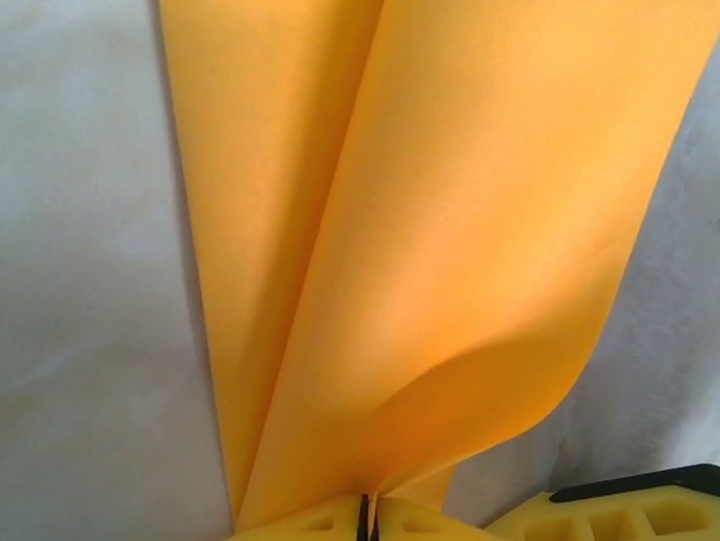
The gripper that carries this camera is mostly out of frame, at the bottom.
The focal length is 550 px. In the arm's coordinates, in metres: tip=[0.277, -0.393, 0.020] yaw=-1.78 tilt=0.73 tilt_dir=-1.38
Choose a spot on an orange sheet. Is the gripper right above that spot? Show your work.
Orange sheet: pixel (411, 265)
Going straight down, the gripper lands at: (354, 513)
Error right in the picture ≈ 0.000 m
Error up in the picture ≈ 0.045 m
Picture right, in the arm's axes = (cos(yaw), sin(yaw)) = (cos(-1.78), sin(-1.78)) = (-0.208, -0.978)
Picture up, in the arm's axes = (-sin(yaw), cos(yaw)) = (0.978, -0.208)
Move = error right × picture right + error up × picture up = 0.000 × (-0.208, -0.978) + 0.045 × (0.978, -0.208) = (0.044, -0.009) m
Target = tip + move = (0.277, -0.393) + (0.044, -0.009) = (0.321, -0.402) m
Length of the move = √(0.044² + (-0.009)²) = 0.045 m
Lined up (within 0.02 m)? 0.045 ≥ 0.02, so no
